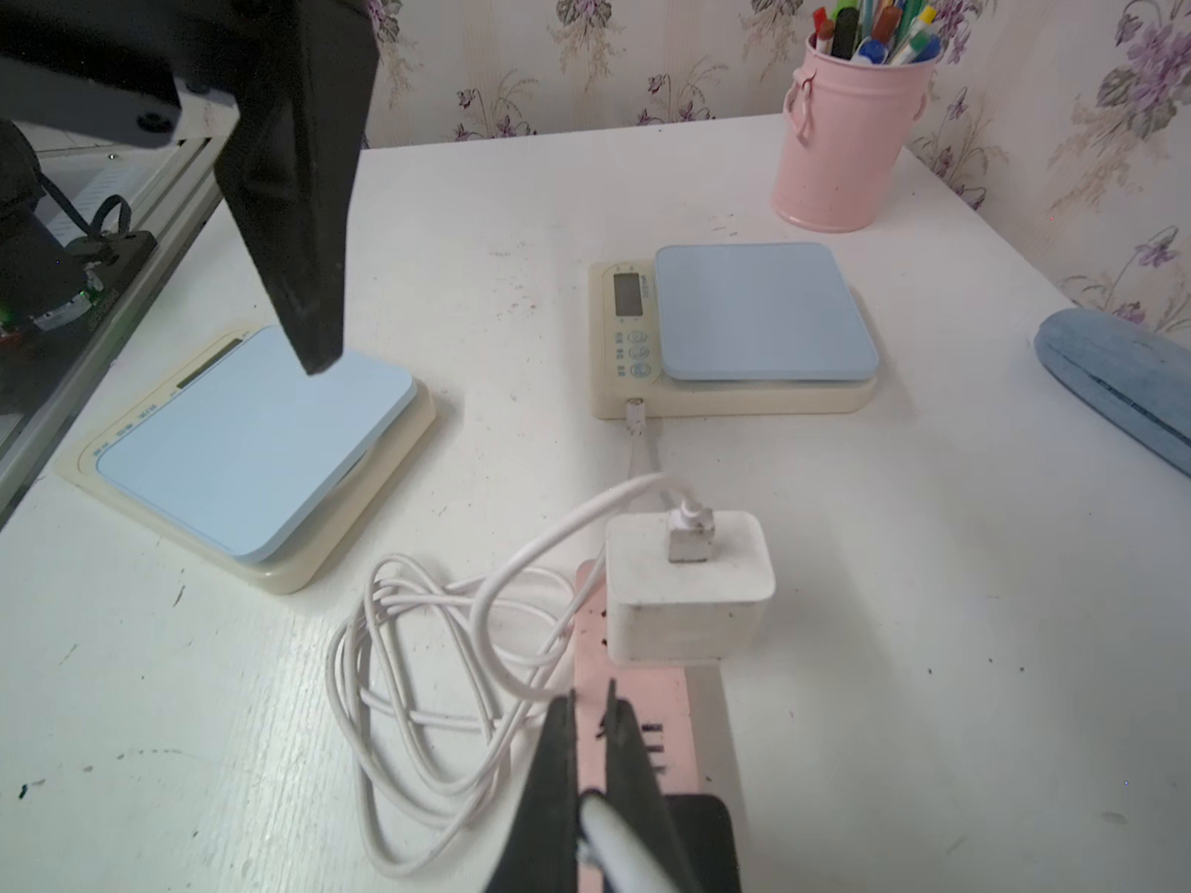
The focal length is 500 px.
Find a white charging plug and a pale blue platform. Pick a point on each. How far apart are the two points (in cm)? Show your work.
White charging plug: at (682, 606), depth ≈ 16.0 cm
Pale blue platform: at (762, 318), depth ≈ 31.5 cm
Gap across the image ≈ 14.6 cm
Depth gap = 31.5 − 16.0 = 15.5 cm
Total distance = √(gap across the image² + depth gap²) = √(14.6² + 15.5²) = 21.3 cm
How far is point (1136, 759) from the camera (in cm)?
20.1
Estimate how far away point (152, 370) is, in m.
0.355
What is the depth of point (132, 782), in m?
0.207
